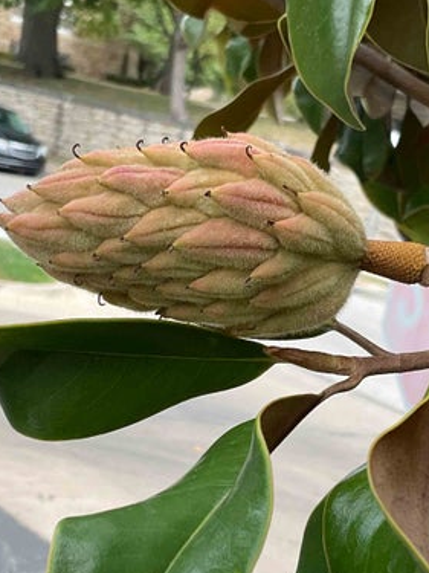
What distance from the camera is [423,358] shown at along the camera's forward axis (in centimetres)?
81

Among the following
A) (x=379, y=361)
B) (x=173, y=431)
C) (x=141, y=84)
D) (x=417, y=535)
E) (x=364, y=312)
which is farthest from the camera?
(x=141, y=84)

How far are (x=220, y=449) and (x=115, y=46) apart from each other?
134ft

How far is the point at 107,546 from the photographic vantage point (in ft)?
2.41

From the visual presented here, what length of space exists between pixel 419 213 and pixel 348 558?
107 centimetres

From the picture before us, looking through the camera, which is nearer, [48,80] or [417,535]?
[417,535]

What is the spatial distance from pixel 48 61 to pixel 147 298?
3332cm

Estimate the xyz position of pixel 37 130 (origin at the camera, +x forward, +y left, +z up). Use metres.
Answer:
(29.05, 4.35, 3.83)

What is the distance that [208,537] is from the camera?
724 mm

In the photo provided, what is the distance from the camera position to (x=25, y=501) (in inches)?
248

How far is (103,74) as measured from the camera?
133ft

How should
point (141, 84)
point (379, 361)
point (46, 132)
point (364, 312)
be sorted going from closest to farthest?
point (379, 361) < point (364, 312) < point (46, 132) < point (141, 84)

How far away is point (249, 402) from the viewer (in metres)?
9.35

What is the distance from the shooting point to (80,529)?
0.74 meters

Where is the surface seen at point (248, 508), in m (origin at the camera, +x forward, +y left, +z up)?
(0.72, -0.02, -0.14)

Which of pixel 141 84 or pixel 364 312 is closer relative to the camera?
pixel 364 312

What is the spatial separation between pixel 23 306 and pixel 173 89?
674 inches

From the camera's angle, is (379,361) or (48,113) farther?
(48,113)

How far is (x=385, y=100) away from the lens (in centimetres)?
179

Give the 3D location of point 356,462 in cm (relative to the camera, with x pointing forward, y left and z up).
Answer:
(813, -100, -123)

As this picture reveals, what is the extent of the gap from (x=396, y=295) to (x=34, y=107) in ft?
82.3

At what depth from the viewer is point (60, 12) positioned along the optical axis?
33116mm

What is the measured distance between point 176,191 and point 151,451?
6925 mm
